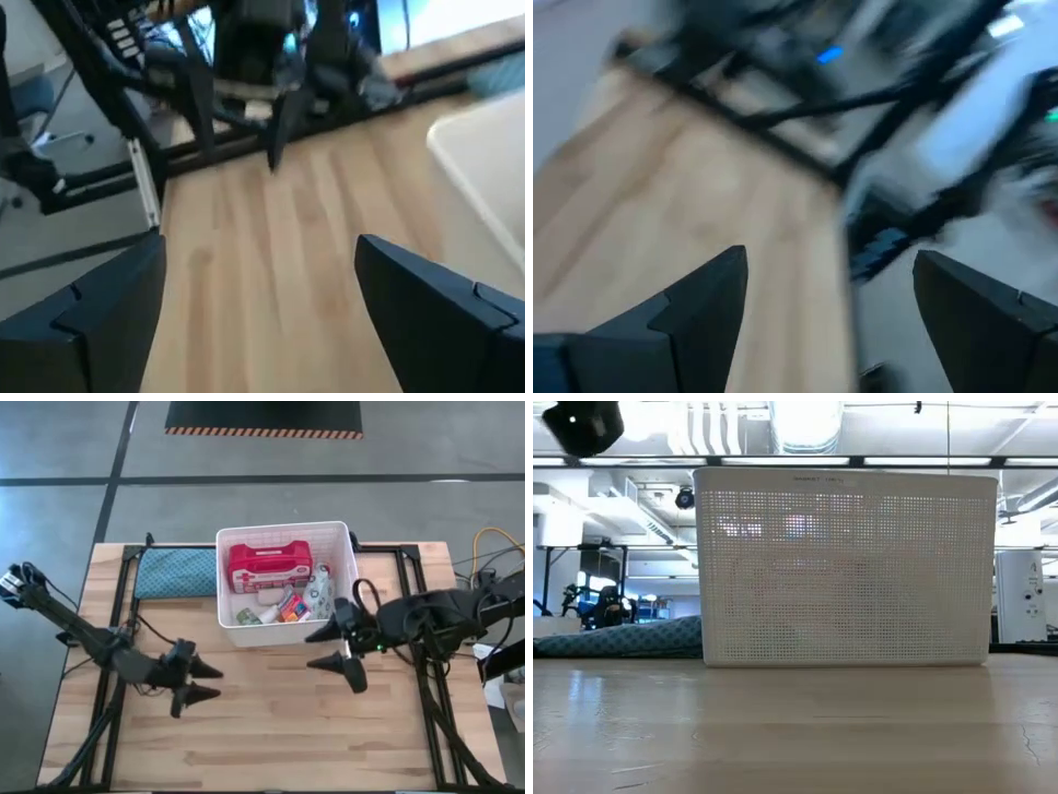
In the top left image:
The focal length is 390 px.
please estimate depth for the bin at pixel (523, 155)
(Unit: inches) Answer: 14.0 in
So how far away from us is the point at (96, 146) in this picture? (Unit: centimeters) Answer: 250.3 cm
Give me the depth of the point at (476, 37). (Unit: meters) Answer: 0.714 m
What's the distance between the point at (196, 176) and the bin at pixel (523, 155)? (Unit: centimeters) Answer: 49.6 cm
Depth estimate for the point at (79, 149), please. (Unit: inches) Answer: 99.8 in
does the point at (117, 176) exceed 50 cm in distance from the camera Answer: Yes
